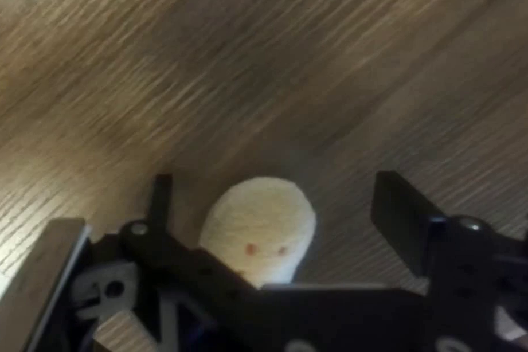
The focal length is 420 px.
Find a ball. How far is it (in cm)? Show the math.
Pixel: (262, 226)
Edges: (220, 197), (304, 255)
Apparent size = sqrt((304 - 220)^2 + (255 - 197)^2) = 102 px
Actual size ≈ 3.9 cm
Depth = focal length * actual size / apparent size = 420 * 3.9 / 102 = 16.1 cm
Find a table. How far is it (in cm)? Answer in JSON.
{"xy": [443, 82], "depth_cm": 15.4}
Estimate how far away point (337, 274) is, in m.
0.187
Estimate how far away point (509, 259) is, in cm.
11.2
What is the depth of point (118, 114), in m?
0.155
